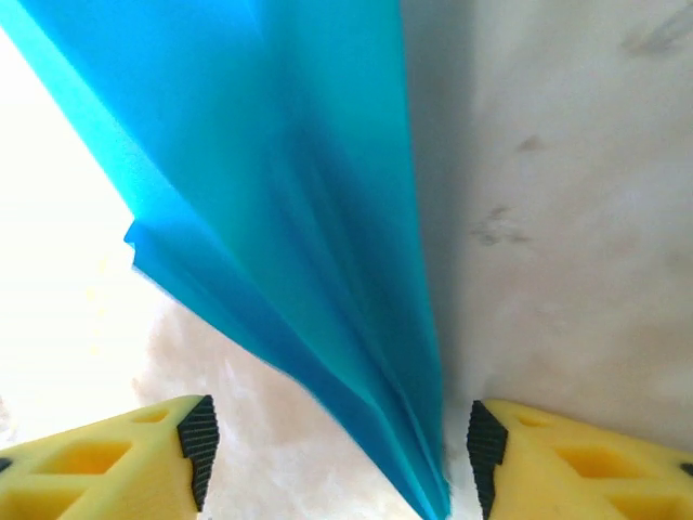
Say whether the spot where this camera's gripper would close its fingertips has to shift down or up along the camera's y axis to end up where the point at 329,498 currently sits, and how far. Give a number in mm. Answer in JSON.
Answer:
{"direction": "down", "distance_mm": 43}

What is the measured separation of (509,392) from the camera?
0.089 metres

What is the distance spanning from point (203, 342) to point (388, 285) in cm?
9.3

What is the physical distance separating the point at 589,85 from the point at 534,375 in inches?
2.12

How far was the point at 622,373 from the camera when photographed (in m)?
0.075

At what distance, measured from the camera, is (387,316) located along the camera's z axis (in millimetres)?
91

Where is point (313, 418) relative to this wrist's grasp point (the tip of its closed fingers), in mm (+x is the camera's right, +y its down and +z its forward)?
(-9, 13, 37)

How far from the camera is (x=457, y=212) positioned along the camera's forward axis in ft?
0.275

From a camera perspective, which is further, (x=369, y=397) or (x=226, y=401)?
(x=226, y=401)

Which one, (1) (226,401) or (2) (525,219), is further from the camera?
(1) (226,401)

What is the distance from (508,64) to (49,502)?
9.6 cm

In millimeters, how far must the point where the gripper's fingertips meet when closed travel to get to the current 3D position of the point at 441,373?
25

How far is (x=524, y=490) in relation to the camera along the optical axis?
0.225 feet

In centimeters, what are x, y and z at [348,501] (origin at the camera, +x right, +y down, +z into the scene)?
(0.3, 7.5, 13.4)

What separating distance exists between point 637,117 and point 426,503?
90 mm

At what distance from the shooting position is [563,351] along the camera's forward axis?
3.15 inches

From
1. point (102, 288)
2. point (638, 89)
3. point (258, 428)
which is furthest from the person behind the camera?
point (102, 288)

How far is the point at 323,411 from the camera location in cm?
12.7

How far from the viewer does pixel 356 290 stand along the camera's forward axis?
0.092m

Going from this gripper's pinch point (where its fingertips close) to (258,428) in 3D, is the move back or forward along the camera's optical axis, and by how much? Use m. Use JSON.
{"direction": "forward", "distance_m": 0.057}

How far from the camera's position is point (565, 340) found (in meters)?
0.079

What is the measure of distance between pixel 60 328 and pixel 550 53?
270 mm

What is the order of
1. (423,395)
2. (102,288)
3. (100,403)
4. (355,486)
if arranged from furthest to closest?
(100,403)
(102,288)
(355,486)
(423,395)

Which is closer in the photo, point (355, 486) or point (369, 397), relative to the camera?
point (369, 397)

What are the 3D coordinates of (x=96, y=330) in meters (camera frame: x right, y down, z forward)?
(-0.120, 0.033, 0.209)

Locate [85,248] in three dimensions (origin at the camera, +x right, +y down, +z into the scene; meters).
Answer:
(-0.113, -0.007, 0.187)
